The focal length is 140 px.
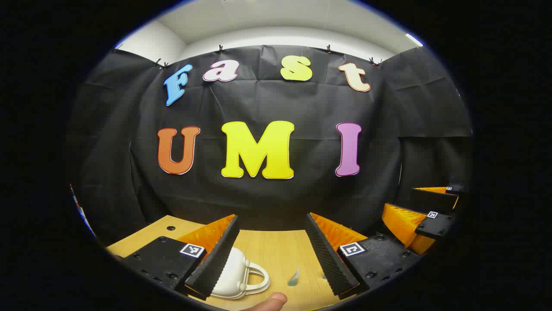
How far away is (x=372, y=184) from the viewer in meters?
0.575

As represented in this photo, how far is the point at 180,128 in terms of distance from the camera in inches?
23.10

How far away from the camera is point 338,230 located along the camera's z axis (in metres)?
0.087

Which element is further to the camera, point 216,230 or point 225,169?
point 225,169

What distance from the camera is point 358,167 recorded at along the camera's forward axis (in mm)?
604

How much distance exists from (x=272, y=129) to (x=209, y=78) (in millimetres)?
506

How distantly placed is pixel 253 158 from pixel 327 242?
0.534m

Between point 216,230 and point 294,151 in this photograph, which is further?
point 294,151

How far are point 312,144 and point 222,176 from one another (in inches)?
17.23

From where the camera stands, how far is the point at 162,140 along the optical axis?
0.576 m

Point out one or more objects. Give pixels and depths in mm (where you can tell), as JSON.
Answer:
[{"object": "wooden table", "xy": [276, 250], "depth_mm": 458}, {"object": "small white suitcase", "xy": [235, 277]}, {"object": "black cloth wall", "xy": [276, 194], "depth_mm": 596}]

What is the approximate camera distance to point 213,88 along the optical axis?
0.588 meters

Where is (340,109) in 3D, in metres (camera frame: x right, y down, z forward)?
(0.333, -0.278, 0.608)

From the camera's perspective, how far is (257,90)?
59.5 cm

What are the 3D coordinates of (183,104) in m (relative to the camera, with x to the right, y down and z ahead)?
(-0.513, -0.333, 0.587)

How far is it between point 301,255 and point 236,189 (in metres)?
0.438

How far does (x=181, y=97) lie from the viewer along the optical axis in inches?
22.99
